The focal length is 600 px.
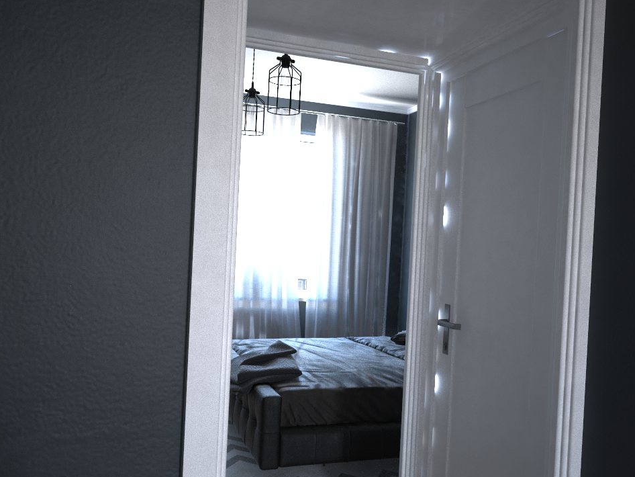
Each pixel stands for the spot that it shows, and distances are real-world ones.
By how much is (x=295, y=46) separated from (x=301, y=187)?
4.25 meters

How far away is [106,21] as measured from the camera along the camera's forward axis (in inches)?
52.3

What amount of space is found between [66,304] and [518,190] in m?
1.52

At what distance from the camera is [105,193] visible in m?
1.33

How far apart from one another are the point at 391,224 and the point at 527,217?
15.6ft

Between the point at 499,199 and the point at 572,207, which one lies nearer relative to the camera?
the point at 572,207

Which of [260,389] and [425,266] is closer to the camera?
[425,266]

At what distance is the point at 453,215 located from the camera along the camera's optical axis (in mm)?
2485

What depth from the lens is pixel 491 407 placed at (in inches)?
85.7

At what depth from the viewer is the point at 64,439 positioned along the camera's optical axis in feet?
4.27

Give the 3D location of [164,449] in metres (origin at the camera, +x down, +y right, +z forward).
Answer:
(0.49, -0.35, 1.37)

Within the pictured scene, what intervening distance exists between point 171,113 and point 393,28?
121 centimetres

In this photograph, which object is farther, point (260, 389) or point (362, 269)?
point (362, 269)

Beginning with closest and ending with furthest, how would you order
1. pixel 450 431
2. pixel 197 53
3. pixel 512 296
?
1. pixel 197 53
2. pixel 512 296
3. pixel 450 431

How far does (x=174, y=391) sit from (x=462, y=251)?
1.43 meters

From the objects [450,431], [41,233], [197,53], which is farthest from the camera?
[450,431]

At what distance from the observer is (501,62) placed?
7.30 ft

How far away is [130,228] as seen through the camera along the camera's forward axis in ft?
4.42

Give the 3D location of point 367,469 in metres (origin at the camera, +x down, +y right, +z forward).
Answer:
(1.45, 0.31, 3.71)

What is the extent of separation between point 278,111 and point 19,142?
16.4 feet

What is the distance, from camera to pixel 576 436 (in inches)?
66.9

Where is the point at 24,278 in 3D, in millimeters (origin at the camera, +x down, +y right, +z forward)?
(85, -625, 1278)

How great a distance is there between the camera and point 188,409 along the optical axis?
4.43ft
